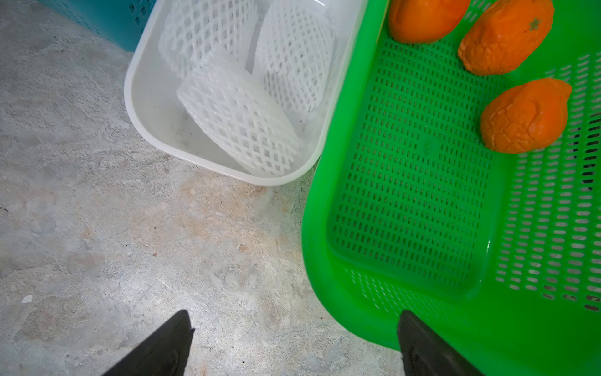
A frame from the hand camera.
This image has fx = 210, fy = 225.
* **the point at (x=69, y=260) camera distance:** 20.8 cm
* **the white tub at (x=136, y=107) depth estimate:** 16.3 cm
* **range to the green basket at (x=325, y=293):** 13.7 cm
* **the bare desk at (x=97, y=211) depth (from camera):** 21.5 cm
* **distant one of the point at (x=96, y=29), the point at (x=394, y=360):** The point at (x=394, y=360)
